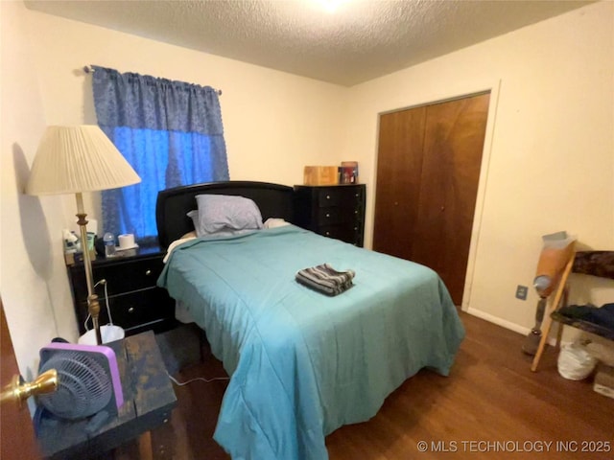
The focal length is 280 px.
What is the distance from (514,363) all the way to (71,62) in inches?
148

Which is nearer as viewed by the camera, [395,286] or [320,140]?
[395,286]

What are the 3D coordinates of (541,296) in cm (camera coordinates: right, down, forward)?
(161, 46, 194)

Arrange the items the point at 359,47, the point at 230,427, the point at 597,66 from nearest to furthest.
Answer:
the point at 230,427
the point at 597,66
the point at 359,47

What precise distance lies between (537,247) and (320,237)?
66.1 inches

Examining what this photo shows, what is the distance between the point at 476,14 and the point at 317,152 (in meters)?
1.92

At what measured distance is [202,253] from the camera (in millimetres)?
1950

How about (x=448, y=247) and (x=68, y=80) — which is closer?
(x=68, y=80)

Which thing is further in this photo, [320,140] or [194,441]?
[320,140]

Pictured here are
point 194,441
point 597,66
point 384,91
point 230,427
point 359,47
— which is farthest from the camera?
point 384,91

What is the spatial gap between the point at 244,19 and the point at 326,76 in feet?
4.47

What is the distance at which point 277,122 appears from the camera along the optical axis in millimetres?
3053

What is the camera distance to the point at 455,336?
1.76 metres

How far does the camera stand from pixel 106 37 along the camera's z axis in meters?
2.09

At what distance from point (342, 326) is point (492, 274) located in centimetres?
191

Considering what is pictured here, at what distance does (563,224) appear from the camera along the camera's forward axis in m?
2.02

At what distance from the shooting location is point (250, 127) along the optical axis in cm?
288

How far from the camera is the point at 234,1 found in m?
1.75

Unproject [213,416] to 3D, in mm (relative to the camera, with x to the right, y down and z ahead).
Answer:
(-503, 1004, 1516)

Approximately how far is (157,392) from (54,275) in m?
1.05

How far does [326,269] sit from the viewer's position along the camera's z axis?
152 centimetres

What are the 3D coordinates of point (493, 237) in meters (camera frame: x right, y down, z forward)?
(1.60, 0.06, 2.41)

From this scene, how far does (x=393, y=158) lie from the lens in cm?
311
